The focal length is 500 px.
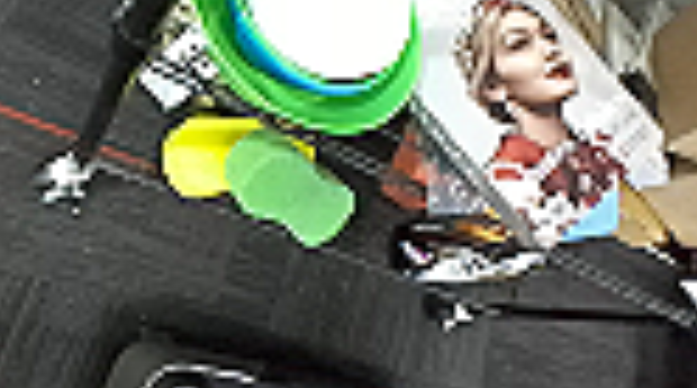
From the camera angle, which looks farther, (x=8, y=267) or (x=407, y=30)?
(x=8, y=267)

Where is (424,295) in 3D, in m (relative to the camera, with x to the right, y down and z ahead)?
(0.187, 0.251, 1.243)

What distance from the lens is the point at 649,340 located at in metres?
1.776

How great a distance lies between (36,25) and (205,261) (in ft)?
1.657

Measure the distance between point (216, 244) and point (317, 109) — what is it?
2.185 feet

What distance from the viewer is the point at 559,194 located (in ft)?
1.526

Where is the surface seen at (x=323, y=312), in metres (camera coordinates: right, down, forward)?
(-0.055, 0.257, 1.088)

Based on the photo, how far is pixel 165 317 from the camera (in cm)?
90.4

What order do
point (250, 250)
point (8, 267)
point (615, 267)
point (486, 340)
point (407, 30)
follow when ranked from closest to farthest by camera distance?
point (407, 30) < point (8, 267) < point (250, 250) < point (486, 340) < point (615, 267)

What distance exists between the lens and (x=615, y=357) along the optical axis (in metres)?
1.650

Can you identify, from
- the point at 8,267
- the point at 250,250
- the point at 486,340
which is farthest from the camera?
the point at 486,340

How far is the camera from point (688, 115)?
546 millimetres

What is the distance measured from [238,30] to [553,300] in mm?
1424

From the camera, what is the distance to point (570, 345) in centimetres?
153.1

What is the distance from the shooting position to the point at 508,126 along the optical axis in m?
0.469

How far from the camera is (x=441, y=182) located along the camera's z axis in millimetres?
525

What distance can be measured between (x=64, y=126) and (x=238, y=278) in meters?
0.414

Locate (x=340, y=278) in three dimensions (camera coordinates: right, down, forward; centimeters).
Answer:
(-1.9, 18.9, 112.3)

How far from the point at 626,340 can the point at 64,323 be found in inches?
66.30

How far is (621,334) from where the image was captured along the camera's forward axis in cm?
167.8

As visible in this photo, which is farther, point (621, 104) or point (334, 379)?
point (334, 379)

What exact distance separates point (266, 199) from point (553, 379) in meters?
1.175

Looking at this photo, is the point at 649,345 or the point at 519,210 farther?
the point at 649,345
